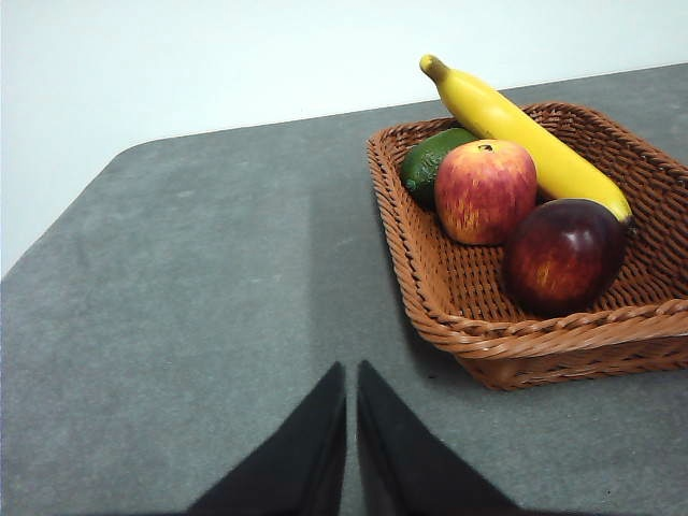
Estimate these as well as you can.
What distance separates the point at 376,431 from the camera, in inches? Return JSON. Answer: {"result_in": 3.5}
What distance separates the point at 459,25 from the camera, in inches? Return JSON. Answer: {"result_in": 26.0}
What distance separates the point at 455,192 from the camera, in inches? Return JSON. Answer: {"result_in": 12.9}
What distance separates the point at 370,155 from the camera, in inches? Return JSON. Answer: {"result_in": 15.6}
What distance separates the point at 257,170 from the camera, in inches? Return JSON. Answer: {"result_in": 22.1}
What distance separates the point at 419,330 from the camera, in inches? Return JSON. Answer: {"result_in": 8.6}
